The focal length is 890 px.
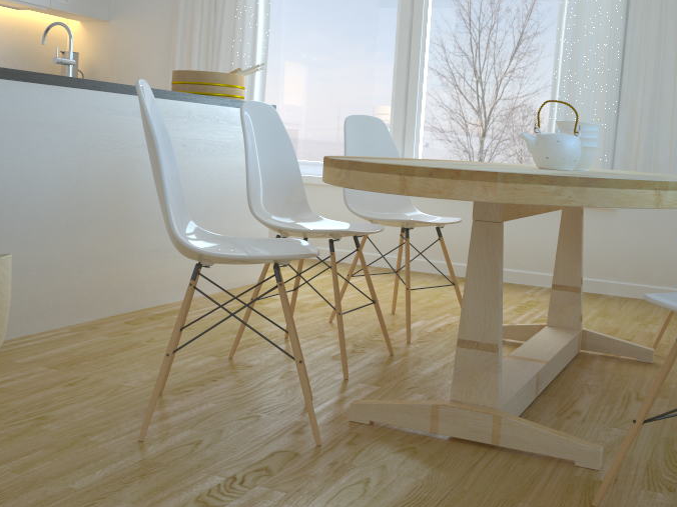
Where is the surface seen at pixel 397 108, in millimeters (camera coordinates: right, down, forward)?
(373, -924, 5580)

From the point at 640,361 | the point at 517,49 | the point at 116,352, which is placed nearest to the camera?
the point at 116,352

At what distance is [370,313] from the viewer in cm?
408

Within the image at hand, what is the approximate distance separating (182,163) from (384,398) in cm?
175

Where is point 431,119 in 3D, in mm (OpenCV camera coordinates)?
(584, -845, 5522)

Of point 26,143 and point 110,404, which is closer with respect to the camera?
point 110,404

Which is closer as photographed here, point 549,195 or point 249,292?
point 549,195

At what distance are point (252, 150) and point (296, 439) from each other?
1174mm

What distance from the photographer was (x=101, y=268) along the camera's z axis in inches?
142

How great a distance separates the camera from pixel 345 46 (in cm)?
573

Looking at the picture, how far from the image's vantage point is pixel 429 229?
5496 millimetres

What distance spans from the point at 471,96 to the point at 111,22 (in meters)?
2.76

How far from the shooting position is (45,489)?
1.92m

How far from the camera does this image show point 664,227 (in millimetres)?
4905

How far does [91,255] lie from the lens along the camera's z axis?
11.6ft

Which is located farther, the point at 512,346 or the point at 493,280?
the point at 512,346

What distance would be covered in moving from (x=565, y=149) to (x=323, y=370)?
1093 millimetres

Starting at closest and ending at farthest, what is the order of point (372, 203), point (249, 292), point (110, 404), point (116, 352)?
point (110, 404) → point (116, 352) → point (372, 203) → point (249, 292)

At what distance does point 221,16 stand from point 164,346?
10.8 feet

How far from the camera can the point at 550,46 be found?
5.17 metres

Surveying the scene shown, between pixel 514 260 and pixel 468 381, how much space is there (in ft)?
9.85

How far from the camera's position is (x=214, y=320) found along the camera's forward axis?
3726 mm

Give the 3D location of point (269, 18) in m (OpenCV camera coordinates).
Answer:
(-0.46, -1.57, 5.82)
